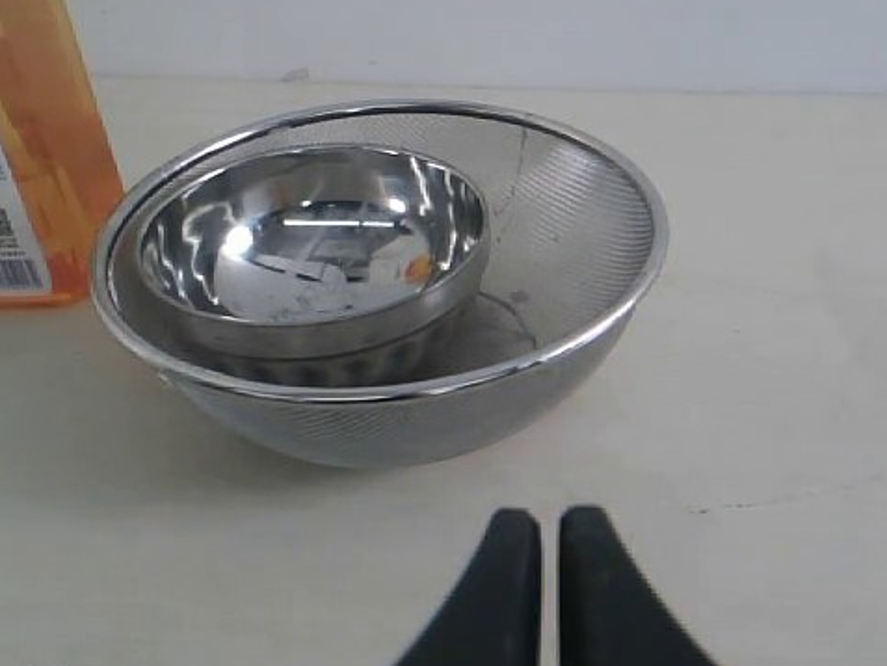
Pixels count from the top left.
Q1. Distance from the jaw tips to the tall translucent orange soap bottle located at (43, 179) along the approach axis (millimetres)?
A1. 302 mm along the approach axis.

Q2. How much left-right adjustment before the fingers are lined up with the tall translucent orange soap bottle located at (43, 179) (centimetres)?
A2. Something like 22.1 cm to the left.

